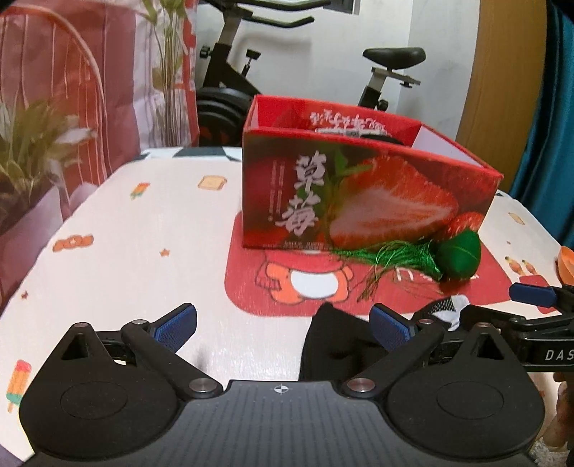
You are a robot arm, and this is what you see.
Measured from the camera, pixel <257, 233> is 28 centimeters away.
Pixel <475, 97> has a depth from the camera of 58 centimeters.
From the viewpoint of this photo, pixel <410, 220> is 28 centimeters away.
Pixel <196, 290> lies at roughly 24 centimeters from the camera.
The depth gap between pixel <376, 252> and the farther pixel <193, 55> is 37 centimeters.
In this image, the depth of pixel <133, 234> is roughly 29 centimeters.
